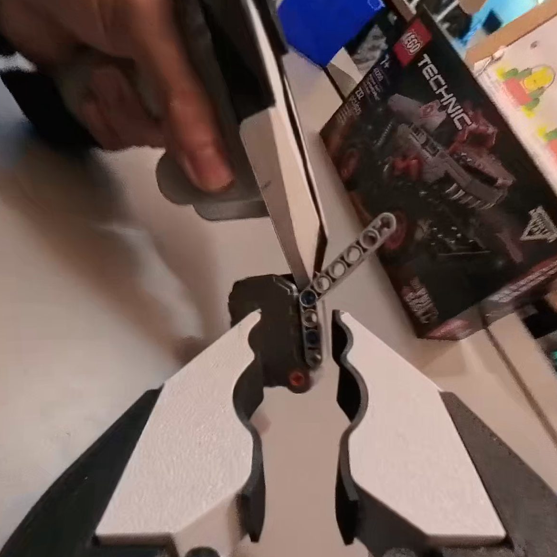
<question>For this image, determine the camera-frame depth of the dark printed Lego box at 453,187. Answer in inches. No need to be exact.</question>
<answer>13 in, roughly.</answer>
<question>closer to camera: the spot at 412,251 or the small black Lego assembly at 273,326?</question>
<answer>Should be the small black Lego assembly at 273,326.</answer>
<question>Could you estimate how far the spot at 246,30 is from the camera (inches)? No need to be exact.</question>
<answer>It's about 6 in away.</answer>
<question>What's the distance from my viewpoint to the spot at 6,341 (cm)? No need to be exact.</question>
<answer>Its depth is about 14 cm.</answer>
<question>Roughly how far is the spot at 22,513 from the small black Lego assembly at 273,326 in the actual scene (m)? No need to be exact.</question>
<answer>Approximately 0.10 m.</answer>
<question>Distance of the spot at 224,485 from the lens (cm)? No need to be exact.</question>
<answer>Maybe 7 cm.</answer>
